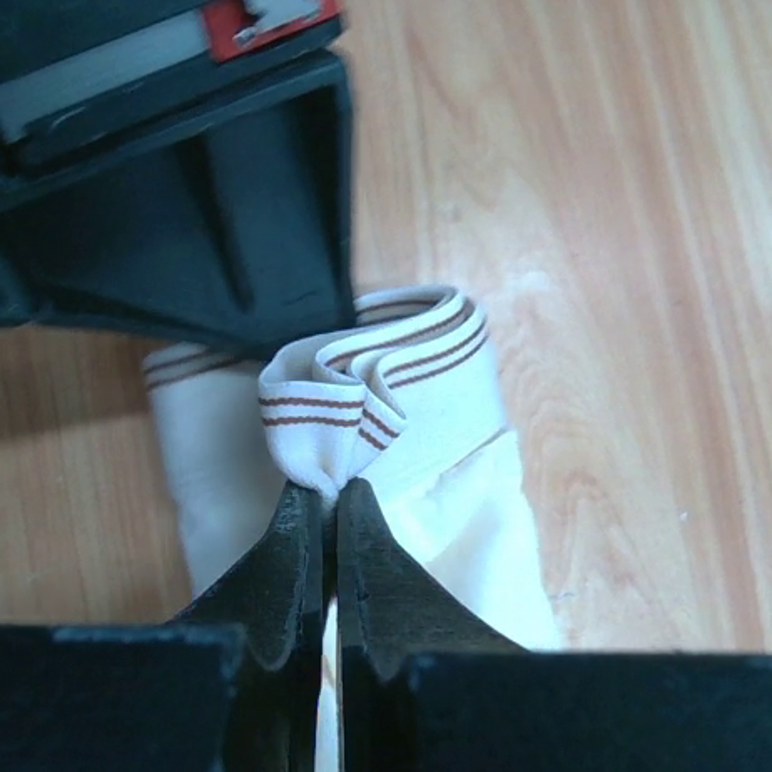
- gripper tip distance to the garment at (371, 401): 23 mm.
